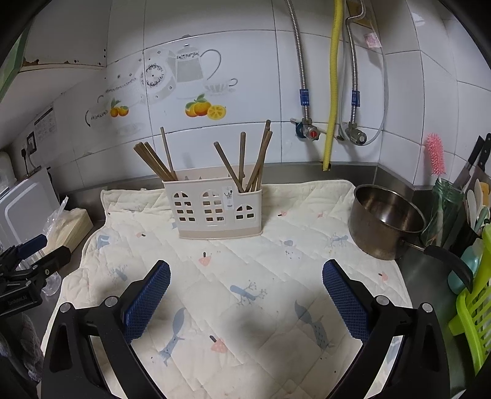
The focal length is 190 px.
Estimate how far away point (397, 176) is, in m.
0.388
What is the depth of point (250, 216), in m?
0.390
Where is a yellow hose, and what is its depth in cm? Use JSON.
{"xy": [326, 155], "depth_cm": 45.6}
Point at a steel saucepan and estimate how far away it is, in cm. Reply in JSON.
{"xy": [384, 240], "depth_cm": 27.8}
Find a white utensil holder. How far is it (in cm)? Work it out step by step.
Location: (208, 207)
Edge pixels: (170, 206), (261, 200)
Apparent size = √((261 - 170)² + (206 - 200)²) = 91 px
Real size ≈ 18.7 cm
Distance from the camera = focal length × real size / apparent size = 190 × 18.7 / 91 = 39.0 cm
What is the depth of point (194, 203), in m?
0.364
